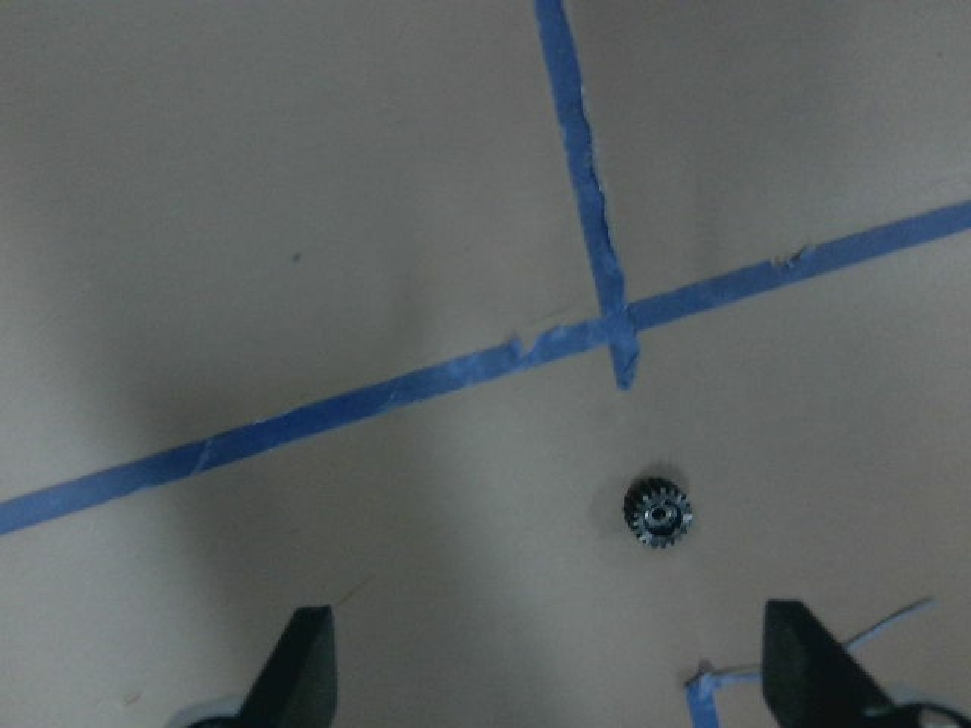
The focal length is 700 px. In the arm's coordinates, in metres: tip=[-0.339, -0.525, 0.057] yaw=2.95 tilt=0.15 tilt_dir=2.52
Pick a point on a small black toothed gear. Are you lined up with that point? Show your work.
Small black toothed gear: pixel (659, 516)
Where the gripper would land: (495, 494)
Error right in the image ≈ 0.056 m
Error up in the image ≈ -0.010 m
Image right, in the arm's axes = (cos(yaw), sin(yaw)) = (cos(2.95), sin(2.95)) = (-0.982, 0.190)
Image up, in the arm's axes = (-sin(yaw), cos(yaw)) = (-0.190, -0.982)
Move = error right × image right + error up × image up = 0.056 × (-0.982, 0.190) + (-0.010) × (-0.190, -0.982) = (-0.053, 0.020) m
Target = tip + move = (-0.339, -0.525) + (-0.053, 0.020) = (-0.392, -0.505) m
Length of the move = √((-0.053)² + 0.020²) = 0.057 m
Lined up (within 0.02 m)? 0.057 ≥ 0.02, so no
